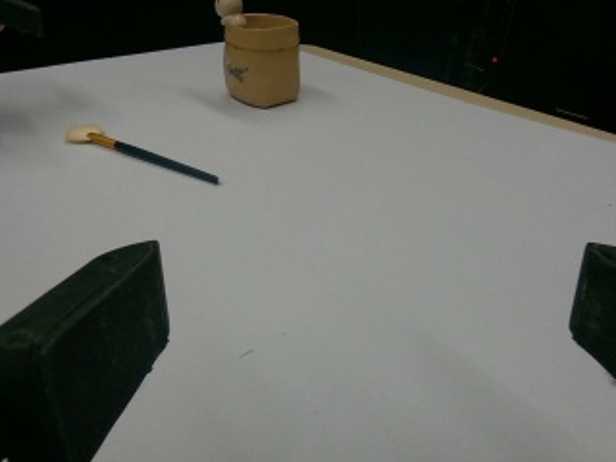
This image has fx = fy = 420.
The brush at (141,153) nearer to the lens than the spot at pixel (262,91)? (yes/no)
Yes.
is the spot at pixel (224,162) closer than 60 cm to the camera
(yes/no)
Yes.
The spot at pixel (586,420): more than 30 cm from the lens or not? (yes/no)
No.
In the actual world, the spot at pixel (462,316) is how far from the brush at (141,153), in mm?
Roughly 274 mm in a straight line.
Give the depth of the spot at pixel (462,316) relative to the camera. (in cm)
Estimated at 20.2 cm.
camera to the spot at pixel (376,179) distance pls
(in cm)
Looks like 31.8 cm.
